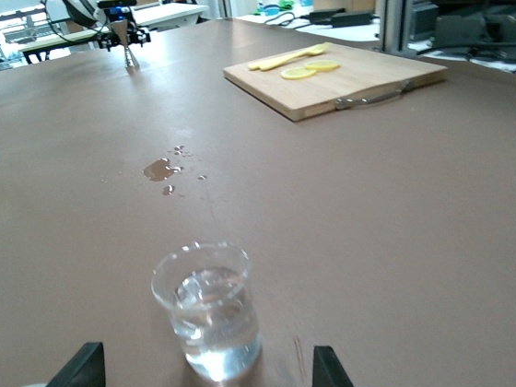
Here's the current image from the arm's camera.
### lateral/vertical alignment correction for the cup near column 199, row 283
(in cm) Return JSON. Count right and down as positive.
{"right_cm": -1.0, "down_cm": -1.8}

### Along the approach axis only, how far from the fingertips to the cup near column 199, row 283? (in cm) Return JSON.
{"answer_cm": 5.1}

